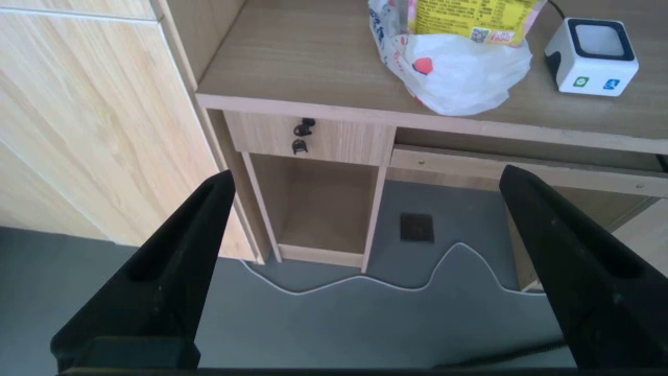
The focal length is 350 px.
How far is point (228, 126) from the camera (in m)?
0.593
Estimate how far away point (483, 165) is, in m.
0.598
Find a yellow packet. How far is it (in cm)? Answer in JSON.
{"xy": [495, 21], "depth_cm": 45.0}
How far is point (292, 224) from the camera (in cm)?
103.4
